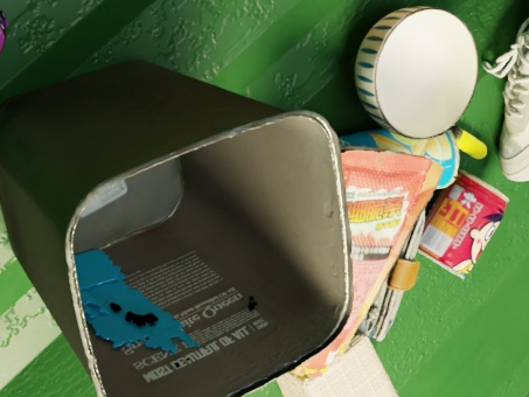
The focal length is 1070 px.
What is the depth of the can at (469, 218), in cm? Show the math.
Opposite edges: (485, 182), (436, 263)
Actual size ~ 9.5 cm
Size in the image = sqrt((485 - 436)**2 + (263 - 182)**2) = 95 px
Distance = focal length * actual size / size in the image = 1070 * 9.5 / 95 = 107.0 cm
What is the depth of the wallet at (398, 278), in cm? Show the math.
Opposite edges: (425, 207), (360, 331)
Actual size ~ 13.3 cm
Size in the image = sqrt((425 - 360)**2 + (331 - 207)**2) = 140 px
Distance = focal length * actual size / size in the image = 1070 * 13.3 / 140 = 101.7 cm
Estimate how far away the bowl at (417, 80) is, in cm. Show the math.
Opposite edges: (417, 6), (417, 139)
Actual size ~ 11.8 cm
Size in the image = 139 - 6 = 133 px
Distance = focal length * actual size / size in the image = 1070 * 11.8 / 133 = 94.9 cm
